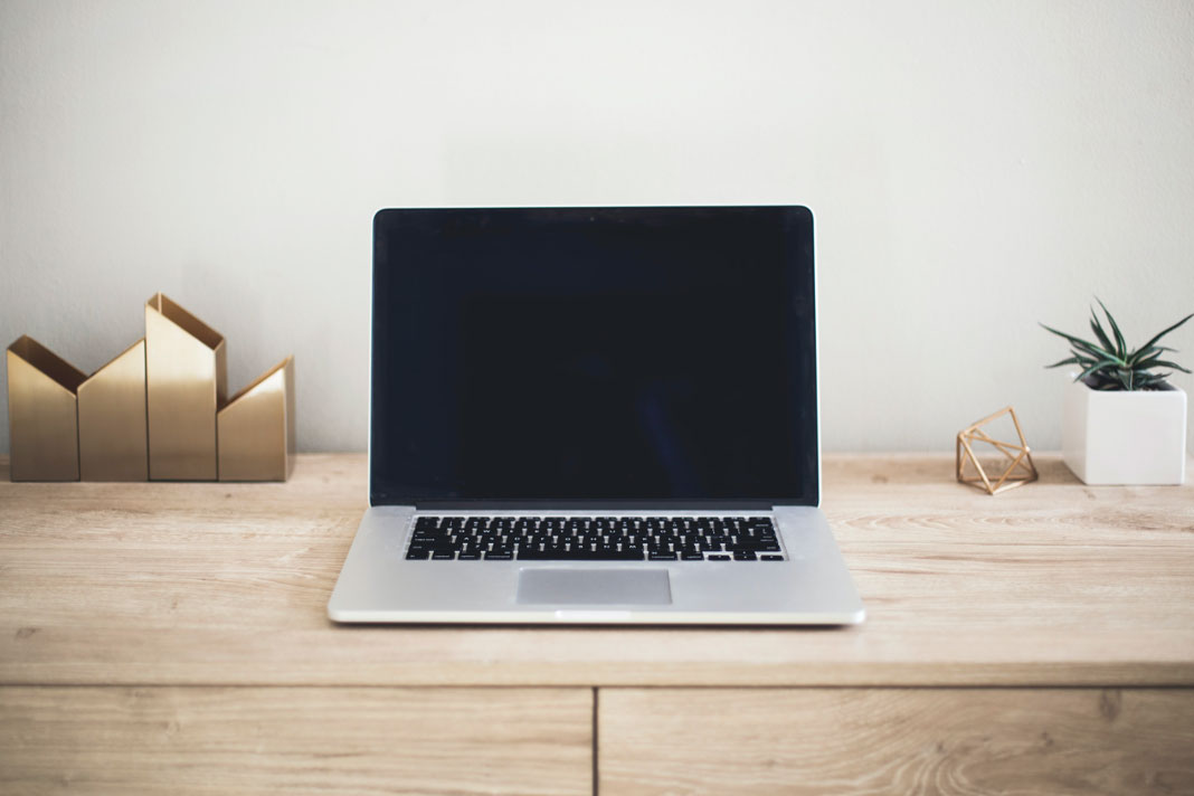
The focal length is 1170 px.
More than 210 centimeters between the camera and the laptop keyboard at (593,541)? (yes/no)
No.

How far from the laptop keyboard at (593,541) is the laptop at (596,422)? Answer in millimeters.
Approximately 114 millimeters.

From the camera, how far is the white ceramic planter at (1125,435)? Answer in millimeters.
That's 991 millimeters.

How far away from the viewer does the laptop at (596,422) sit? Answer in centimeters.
It's roughly 94.1 centimeters from the lens.

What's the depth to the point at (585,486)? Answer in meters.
I'd estimate 0.938 meters.

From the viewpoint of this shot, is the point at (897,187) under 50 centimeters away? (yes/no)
No.

